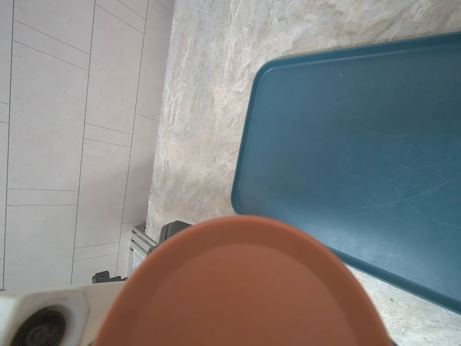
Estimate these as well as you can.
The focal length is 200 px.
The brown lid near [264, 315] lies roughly 0.029 metres from the fingertips.
